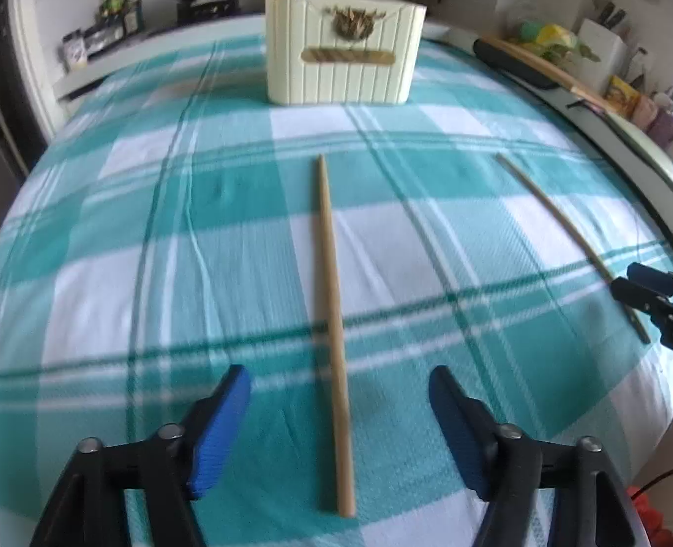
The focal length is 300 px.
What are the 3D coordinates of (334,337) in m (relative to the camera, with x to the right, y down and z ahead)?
(-0.001, 0.030, 0.141)

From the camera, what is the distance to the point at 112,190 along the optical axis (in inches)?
7.80

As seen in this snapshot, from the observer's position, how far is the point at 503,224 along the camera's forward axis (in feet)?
0.652

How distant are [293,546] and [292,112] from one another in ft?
1.082

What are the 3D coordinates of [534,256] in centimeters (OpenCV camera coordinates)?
(14.0, -1.4, 18.3)

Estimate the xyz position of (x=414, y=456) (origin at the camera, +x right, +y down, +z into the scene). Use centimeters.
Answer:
(3.3, 7.7, 11.0)

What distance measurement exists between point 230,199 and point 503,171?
237 mm

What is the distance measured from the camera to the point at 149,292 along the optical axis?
14.7 centimetres

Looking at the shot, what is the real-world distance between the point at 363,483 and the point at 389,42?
34.2cm

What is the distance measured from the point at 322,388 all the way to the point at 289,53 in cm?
28.2

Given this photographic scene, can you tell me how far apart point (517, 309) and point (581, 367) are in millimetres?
60

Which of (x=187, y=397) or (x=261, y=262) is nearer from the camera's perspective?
(x=187, y=397)

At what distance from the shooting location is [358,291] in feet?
0.517

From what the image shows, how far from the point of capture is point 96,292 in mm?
144

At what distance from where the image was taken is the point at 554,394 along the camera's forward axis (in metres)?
0.126

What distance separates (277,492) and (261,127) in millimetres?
275

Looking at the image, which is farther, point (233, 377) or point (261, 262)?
point (261, 262)

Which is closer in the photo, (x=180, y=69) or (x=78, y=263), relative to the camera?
(x=78, y=263)

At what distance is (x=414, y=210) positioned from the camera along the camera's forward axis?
0.197 meters

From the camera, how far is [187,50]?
1.527 ft

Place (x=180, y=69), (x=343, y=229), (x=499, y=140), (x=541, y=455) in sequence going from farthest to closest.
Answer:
(x=180, y=69) > (x=499, y=140) > (x=343, y=229) > (x=541, y=455)

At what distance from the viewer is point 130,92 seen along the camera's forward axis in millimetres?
344

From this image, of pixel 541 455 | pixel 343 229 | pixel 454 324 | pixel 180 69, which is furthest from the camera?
pixel 180 69
